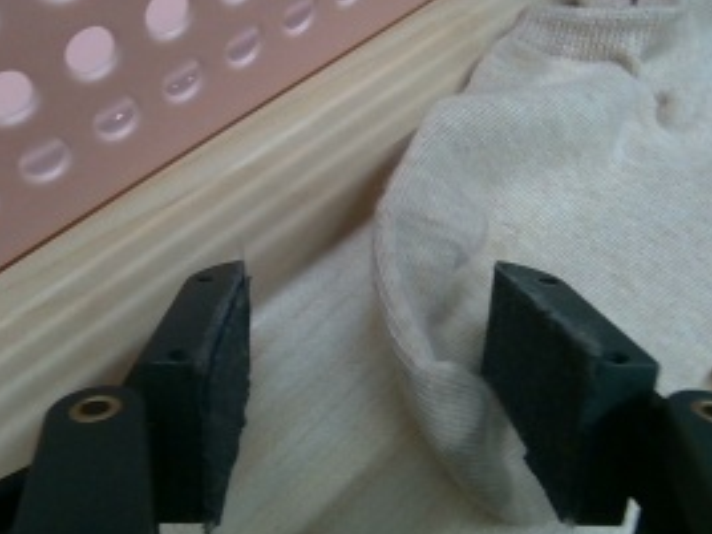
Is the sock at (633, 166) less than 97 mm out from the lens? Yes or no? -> no
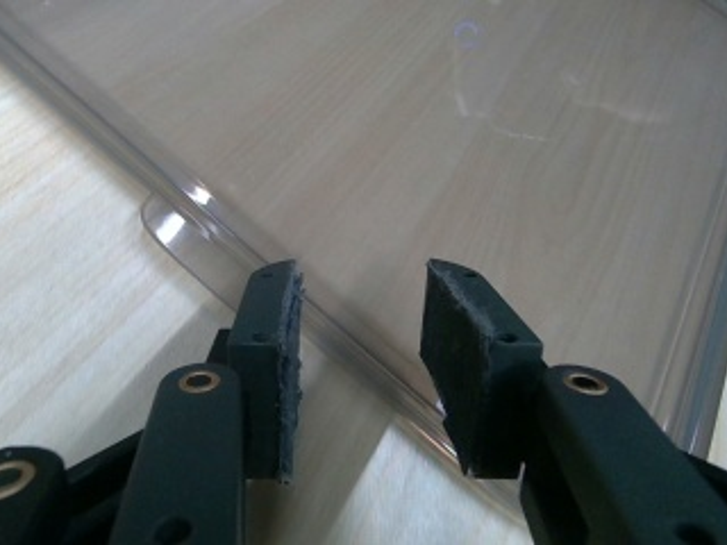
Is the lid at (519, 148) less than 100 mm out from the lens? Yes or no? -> no
